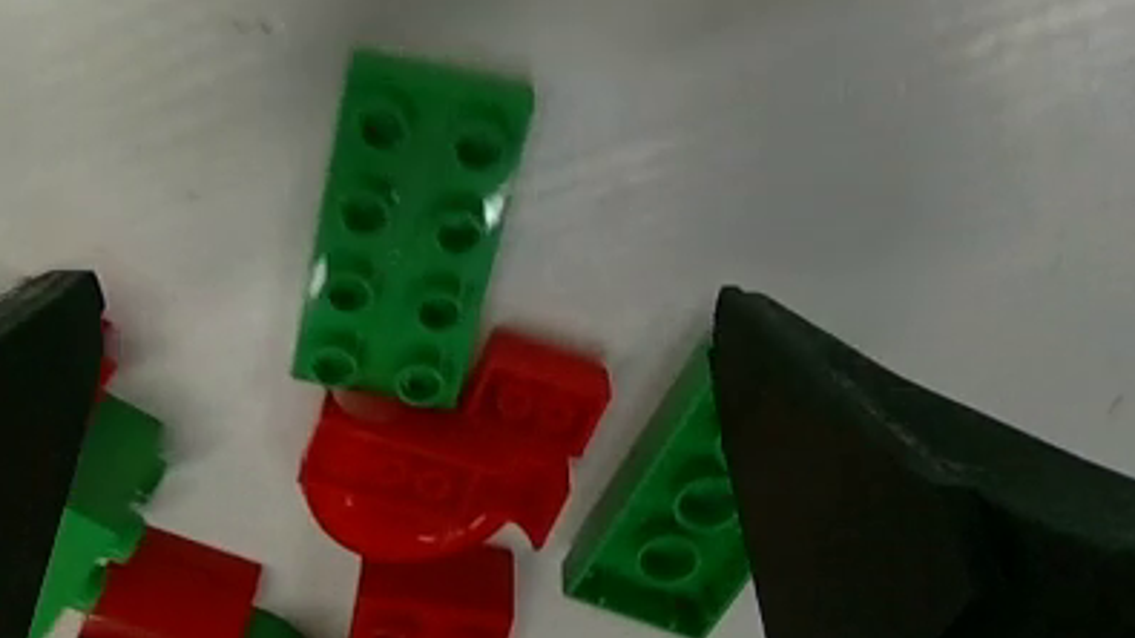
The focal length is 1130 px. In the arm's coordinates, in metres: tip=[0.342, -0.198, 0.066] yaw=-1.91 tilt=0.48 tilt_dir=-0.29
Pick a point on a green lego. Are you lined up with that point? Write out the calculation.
Green lego: pixel (429, 136)
Going straight down, the gripper lands at: (418, 176)
Gap right in the picture ≈ 0.002 m
Gap up in the picture ≈ 0.007 m
Picture right, in the arm's axes = (cos(yaw), sin(yaw)) = (cos(-1.91), sin(-1.91)) = (-0.333, -0.943)
Picture up, in the arm's axes = (-sin(yaw), cos(yaw)) = (0.943, -0.333)
Move = gap right × picture right + gap up × picture up = 0.002 × (-0.333, -0.943) + 0.007 × (0.943, -0.333) = (0.006, -0.004) m
Goal = tip + move = (0.342, -0.198) + (0.006, -0.004) = (0.348, -0.202) m
Distance to move = √(0.006² + (-0.004)²) = 0.007 m
Lined up (within 0.02 m)? 0.007 < 0.02, so yes
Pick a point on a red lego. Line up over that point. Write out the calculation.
Red lego: pixel (173, 604)
Going straight down, the gripper lands at: (418, 176)
Gap right in the picture ≈ -0.052 m
Gap up in the picture ≈ -0.097 m
Picture right, in the arm's axes = (cos(yaw), sin(yaw)) = (cos(-1.91), sin(-1.91)) = (-0.333, -0.943)
Picture up, in the arm's axes = (-sin(yaw), cos(yaw)) = (0.943, -0.333)
Move = gap right × picture right + gap up × picture up = -0.052 × (-0.333, -0.943) + (-0.097) × (0.943, -0.333) = (-0.074, 0.081) m
Goal = tip + move = (0.342, -0.198) + (-0.074, 0.081) = (0.268, -0.117) m
Distance to move = √((-0.074)² + 0.081²) = 0.110 m
Lined up before the move (within 0.02 m)? 0.110 ≥ 0.02, so no
